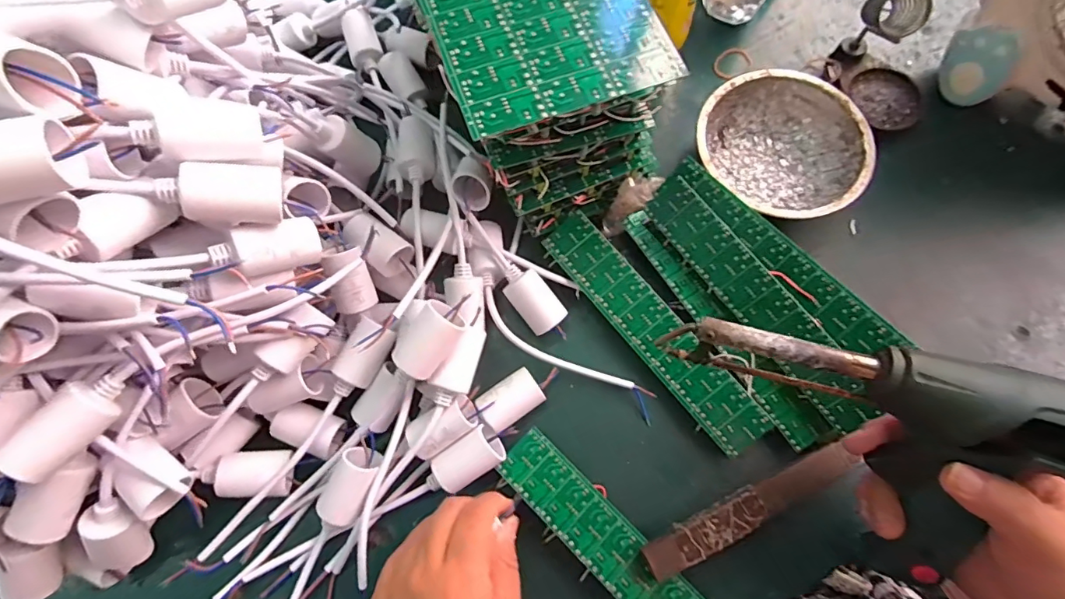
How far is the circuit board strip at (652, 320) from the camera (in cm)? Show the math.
Opposite edges: (556, 224), (754, 442)
Physical size ≈ 21.4 cm
Apparent size = √((754 − 556)² + (442 − 224)²) = 294 px
Focal length ≈ 480 px
Distance from the camera = focal length × physical size ÷ apparent size = 480 × 21.4 ÷ 294 = 34.9 cm
